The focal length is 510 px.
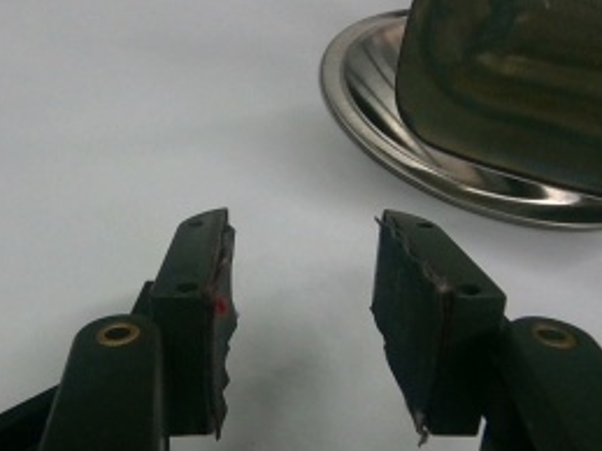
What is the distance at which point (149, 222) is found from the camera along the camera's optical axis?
0.497ft

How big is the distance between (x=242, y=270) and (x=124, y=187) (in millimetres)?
50

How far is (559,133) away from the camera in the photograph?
0.446 feet

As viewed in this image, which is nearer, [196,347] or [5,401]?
[196,347]

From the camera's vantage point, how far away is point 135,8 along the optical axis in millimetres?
237

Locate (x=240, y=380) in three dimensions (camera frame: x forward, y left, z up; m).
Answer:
(0.123, 0.015, -0.038)

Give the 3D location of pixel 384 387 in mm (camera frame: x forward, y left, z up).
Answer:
(128, -21, -41)

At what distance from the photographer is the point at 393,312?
9.2 centimetres

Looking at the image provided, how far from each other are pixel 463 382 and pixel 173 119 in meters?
0.146

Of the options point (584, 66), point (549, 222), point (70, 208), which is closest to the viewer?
point (584, 66)

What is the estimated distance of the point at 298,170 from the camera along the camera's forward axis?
0.578ft

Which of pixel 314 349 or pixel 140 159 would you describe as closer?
pixel 314 349

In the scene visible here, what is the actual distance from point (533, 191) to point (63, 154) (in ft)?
0.526

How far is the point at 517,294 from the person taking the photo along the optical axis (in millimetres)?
154

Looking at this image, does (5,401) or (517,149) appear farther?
(517,149)

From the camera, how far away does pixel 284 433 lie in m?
0.116

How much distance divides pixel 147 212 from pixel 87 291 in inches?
1.29

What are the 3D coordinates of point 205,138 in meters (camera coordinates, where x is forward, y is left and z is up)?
(0.181, 0.035, 0.031)

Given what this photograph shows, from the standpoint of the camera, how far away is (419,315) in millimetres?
80

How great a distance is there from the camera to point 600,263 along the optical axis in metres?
0.168

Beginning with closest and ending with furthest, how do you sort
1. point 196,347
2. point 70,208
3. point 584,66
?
point 196,347 → point 584,66 → point 70,208

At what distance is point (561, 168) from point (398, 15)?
0.478ft

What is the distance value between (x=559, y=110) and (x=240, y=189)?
9.3 cm
